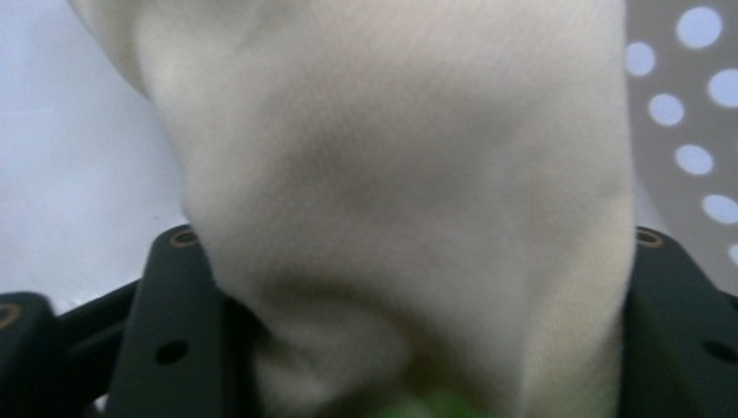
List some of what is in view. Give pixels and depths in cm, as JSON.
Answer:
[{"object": "cream cloth", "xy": [409, 194], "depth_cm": 5.5}]

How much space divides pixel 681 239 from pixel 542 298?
0.268 ft

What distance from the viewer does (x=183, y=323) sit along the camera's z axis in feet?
0.199

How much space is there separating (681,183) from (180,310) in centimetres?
12.7

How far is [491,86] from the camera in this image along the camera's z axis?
5.4 cm

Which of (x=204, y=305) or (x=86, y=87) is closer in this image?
(x=204, y=305)

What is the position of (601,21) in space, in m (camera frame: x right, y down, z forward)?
(0.036, -0.029, 0.059)

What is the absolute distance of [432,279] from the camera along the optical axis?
5.7 cm

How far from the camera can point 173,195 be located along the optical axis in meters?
0.110

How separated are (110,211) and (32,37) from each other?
54mm

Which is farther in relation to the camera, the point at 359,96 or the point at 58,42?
the point at 58,42

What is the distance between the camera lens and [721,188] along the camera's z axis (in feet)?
0.309

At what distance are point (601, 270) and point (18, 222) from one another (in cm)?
14.7

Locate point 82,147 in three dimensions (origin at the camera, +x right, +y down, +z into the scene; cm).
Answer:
(-8.3, -1.8, 10.8)

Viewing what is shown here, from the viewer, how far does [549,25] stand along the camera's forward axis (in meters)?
0.055

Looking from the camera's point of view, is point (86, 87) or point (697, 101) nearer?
point (697, 101)

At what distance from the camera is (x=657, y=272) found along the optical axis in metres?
0.071

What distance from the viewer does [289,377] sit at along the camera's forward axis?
0.202 ft
